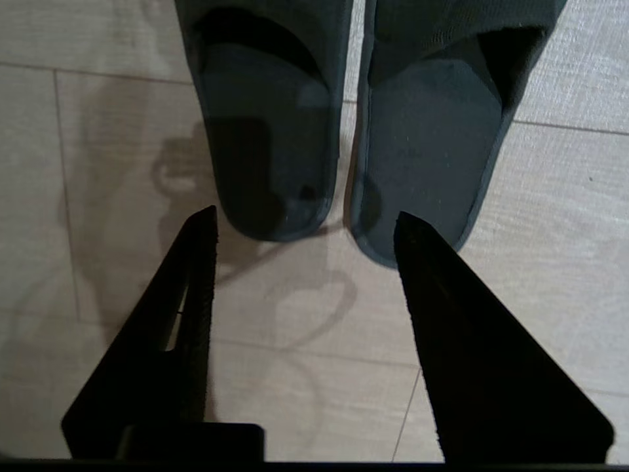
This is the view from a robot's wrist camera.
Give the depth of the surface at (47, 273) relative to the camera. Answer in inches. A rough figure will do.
Approximately 12 inches
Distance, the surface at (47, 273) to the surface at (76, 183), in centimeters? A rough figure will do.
Approximately 8 centimeters
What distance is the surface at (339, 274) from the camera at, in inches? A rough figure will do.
Approximately 12 inches
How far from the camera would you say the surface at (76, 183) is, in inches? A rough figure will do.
Approximately 11 inches
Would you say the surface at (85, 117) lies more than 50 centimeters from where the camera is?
No
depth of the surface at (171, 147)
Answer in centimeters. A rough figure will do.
Approximately 27 centimeters
